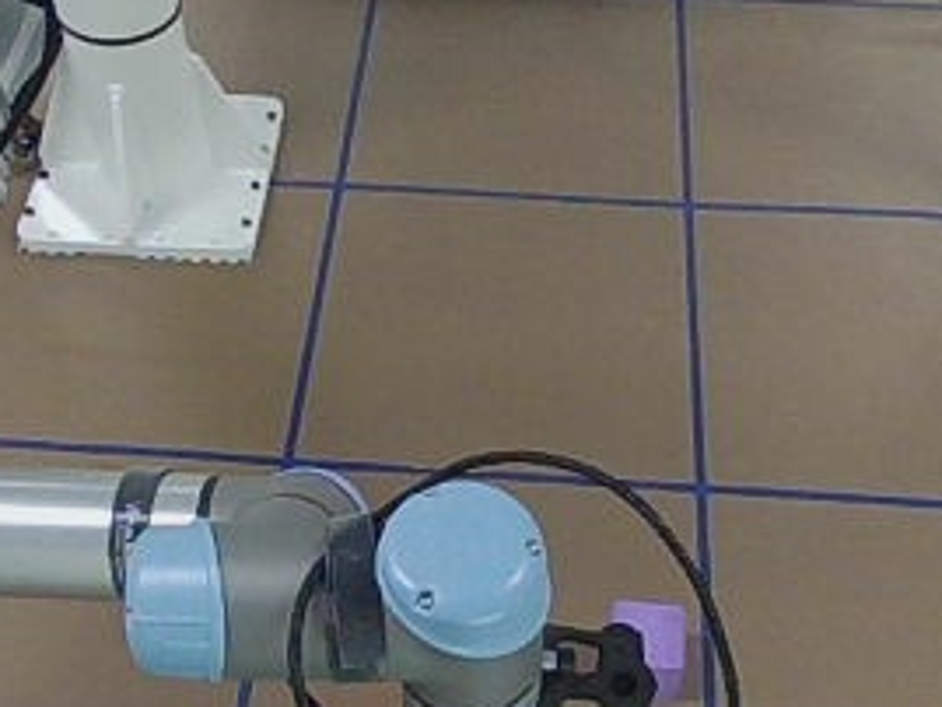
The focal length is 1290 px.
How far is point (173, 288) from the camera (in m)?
1.38
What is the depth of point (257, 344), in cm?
134.3
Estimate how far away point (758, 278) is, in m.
1.40
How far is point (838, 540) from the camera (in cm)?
119.9
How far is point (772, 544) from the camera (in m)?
1.20
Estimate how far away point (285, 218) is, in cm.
144.5
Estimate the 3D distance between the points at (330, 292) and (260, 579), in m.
0.84
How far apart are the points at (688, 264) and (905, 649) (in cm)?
49.4
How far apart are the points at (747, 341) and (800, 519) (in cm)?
22.4
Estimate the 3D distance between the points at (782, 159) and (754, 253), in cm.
16.7
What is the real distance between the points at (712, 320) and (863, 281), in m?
0.18
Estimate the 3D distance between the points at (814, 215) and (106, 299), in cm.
78.5
